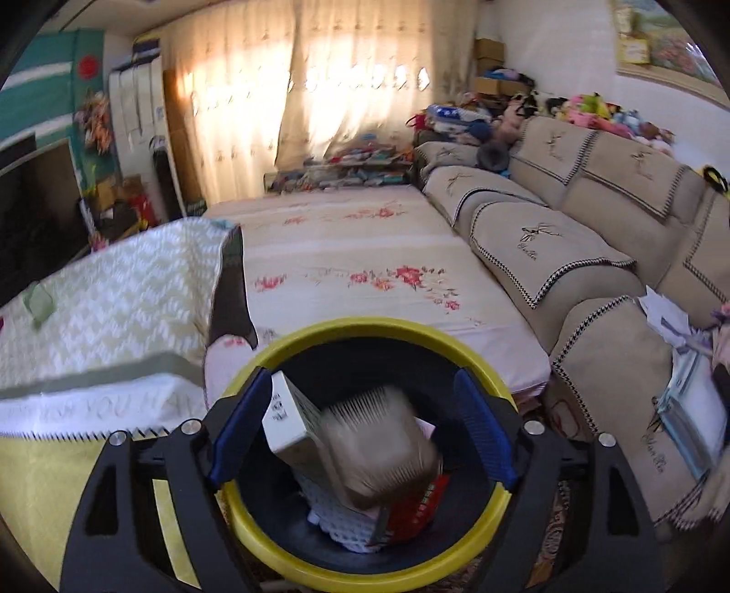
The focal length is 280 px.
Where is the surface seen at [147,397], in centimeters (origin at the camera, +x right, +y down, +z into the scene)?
(-14.8, 6.8, 14.2)

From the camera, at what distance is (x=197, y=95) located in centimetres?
175.5

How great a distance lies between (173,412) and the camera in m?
0.14

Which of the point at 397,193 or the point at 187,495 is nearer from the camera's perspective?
the point at 187,495

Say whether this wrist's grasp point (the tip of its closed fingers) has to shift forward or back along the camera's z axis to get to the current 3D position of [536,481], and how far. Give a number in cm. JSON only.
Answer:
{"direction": "back", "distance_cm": 8.2}

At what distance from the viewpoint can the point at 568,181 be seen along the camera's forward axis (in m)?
1.11

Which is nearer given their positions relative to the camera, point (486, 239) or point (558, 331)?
point (558, 331)

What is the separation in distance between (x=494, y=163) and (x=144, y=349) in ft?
6.72

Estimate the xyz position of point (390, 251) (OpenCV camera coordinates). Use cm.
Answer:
(13.5, -22.3, 132.3)

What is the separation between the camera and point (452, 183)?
1.43 metres

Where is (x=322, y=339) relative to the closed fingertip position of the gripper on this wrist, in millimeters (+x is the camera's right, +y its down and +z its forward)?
(-38, 1, 125)

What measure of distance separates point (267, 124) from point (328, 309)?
210.6cm

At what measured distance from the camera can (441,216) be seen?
165.9 cm

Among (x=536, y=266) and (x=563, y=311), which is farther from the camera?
(x=536, y=266)

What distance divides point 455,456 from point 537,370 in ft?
2.20

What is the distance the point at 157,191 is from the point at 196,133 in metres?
0.74

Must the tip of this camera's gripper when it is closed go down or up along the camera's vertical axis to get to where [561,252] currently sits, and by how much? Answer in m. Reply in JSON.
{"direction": "up", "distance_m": 0.185}

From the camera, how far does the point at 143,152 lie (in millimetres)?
1539

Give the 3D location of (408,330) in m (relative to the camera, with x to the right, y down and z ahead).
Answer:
(0.042, 0.030, 0.252)

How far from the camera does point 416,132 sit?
6.863ft

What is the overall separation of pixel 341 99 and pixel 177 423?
2.69m

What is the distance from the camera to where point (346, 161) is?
220.3 centimetres

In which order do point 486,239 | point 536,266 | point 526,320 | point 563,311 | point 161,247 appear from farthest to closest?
point 486,239 > point 526,320 > point 536,266 > point 563,311 > point 161,247

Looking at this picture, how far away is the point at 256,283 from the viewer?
1145 millimetres

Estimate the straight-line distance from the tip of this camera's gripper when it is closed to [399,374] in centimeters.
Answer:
14.9

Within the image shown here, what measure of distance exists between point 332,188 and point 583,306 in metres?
2.05

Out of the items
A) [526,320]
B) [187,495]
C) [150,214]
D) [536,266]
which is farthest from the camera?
[150,214]
